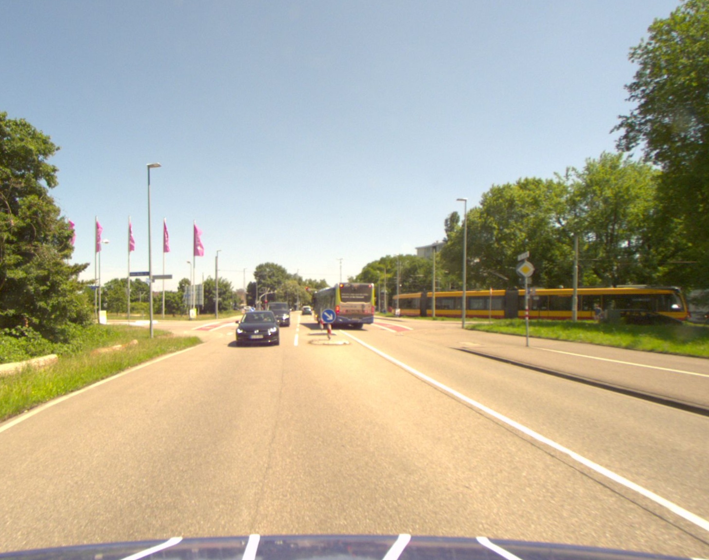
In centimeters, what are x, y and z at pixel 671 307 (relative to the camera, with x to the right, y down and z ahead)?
(2614, 272, 4538)

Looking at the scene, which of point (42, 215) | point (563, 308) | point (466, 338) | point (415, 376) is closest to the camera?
point (415, 376)

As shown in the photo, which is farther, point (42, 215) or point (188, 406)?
point (42, 215)

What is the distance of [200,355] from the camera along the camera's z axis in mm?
14743

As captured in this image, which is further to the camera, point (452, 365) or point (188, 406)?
point (452, 365)

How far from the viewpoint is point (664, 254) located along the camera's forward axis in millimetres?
61636

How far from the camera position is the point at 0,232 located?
14276 mm

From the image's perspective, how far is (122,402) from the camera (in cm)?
710

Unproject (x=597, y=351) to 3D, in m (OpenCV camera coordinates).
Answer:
(7.44, 2.41, 16.31)

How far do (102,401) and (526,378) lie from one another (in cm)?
955

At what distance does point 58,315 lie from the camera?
1470cm

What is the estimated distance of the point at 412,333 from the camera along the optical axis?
27611mm

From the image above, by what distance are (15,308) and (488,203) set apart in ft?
205

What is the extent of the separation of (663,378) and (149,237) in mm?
18303

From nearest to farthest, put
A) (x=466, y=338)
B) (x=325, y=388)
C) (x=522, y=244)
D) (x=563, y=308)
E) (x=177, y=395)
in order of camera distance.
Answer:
(x=177, y=395), (x=325, y=388), (x=466, y=338), (x=563, y=308), (x=522, y=244)

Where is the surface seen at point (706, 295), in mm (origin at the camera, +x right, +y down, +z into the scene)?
(17051, 1003, 27068)

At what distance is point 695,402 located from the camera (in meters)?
8.77

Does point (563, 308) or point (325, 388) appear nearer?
point (325, 388)

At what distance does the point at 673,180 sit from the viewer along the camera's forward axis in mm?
30198

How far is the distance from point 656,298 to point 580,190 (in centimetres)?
2226

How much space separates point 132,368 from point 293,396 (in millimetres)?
5556

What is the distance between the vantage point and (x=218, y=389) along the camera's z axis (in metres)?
8.59

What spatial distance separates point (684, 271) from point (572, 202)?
1390cm
